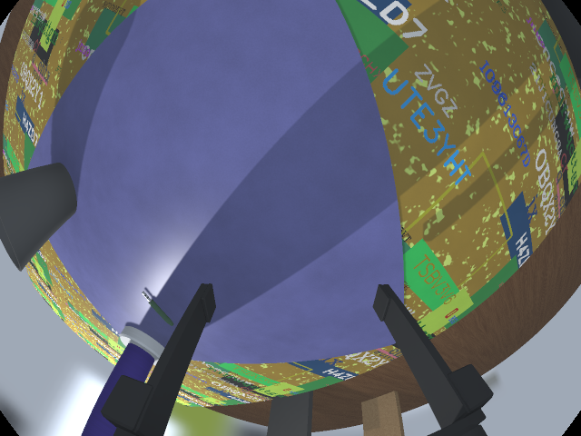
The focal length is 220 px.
the plug at column 158, row 310 range from camera: 19.2 cm
dist the surface at column 267, row 381 to the surface at column 158, row 239: 26.8 cm
the surface at column 267, row 381 camera depth: 26.4 cm
